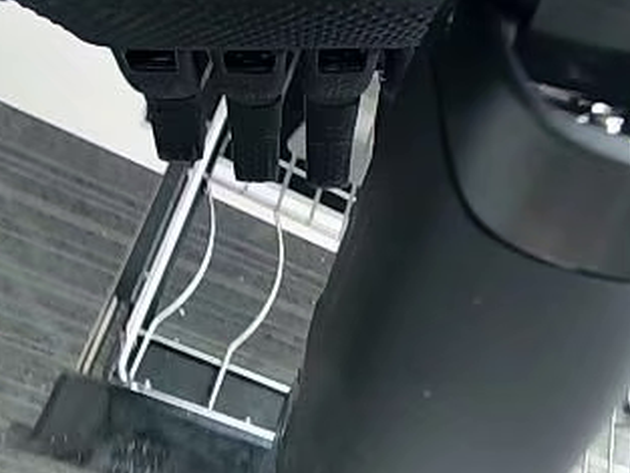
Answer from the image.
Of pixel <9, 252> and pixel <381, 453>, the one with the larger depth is pixel <9, 252>.
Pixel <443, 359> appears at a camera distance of 7 cm.
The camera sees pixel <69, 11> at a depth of 7 cm.
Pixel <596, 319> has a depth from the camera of 6 cm.
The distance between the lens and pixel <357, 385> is 8 cm.
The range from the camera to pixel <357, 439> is 8 cm.
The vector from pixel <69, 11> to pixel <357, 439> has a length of 6 cm.
